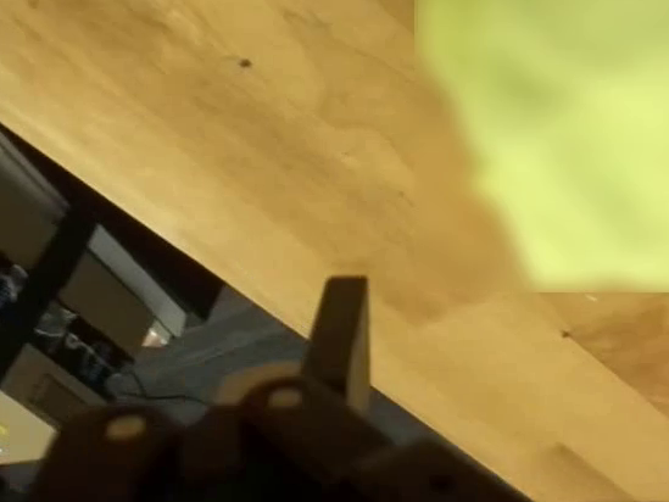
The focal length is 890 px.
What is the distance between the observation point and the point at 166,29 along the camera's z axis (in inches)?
16.14

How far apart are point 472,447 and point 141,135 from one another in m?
0.299

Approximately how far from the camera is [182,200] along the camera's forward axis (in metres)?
0.500

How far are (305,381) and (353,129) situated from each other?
1.005ft

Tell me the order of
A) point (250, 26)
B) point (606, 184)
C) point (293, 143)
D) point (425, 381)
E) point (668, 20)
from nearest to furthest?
point (668, 20) < point (606, 184) < point (250, 26) < point (293, 143) < point (425, 381)

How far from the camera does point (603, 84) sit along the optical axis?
32.0cm

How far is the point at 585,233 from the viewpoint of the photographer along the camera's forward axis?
0.367m

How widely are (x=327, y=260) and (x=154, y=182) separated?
0.335ft

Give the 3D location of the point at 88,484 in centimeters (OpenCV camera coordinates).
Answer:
(-2.6, 2.5, 10.3)

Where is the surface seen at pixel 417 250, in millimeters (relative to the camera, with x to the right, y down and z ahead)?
(44, 0, 469)

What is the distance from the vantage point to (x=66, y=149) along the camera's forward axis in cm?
49.8

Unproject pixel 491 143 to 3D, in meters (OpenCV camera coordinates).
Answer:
(0.063, -0.044, 0.354)

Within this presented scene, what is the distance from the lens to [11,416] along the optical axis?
1.135 meters

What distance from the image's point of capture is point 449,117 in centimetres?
39.4

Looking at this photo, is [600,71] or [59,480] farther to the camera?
[600,71]

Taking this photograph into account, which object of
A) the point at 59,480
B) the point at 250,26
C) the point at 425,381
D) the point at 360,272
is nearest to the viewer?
the point at 59,480

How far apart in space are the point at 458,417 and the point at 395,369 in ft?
0.183

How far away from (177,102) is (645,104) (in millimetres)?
230

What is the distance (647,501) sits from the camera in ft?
1.907

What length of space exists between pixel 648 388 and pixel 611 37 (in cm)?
25.4

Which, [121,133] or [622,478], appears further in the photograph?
[622,478]

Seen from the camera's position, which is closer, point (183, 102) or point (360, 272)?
point (183, 102)

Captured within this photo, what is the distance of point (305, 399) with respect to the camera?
0.117 m
